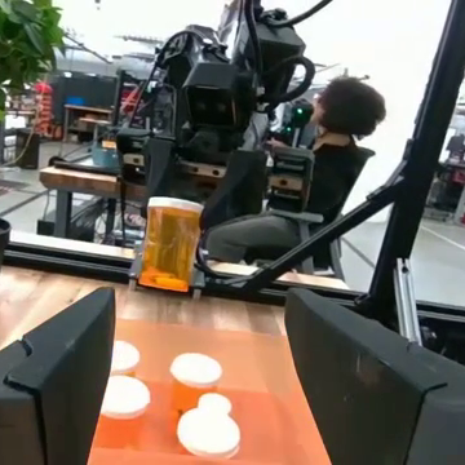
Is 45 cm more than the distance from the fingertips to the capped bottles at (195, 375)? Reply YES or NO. YES
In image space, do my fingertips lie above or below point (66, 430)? above
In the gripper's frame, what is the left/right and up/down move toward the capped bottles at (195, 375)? right 1.1 cm, then down 19.0 cm
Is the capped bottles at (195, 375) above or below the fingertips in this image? below
